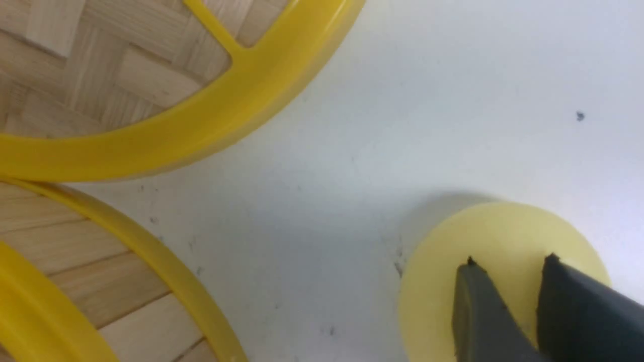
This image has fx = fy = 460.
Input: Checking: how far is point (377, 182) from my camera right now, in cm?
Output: 14.7 cm
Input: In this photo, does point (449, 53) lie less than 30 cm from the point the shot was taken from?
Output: Yep
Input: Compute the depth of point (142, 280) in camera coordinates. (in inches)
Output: 5.4 in
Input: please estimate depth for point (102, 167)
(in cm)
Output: 14.1 cm
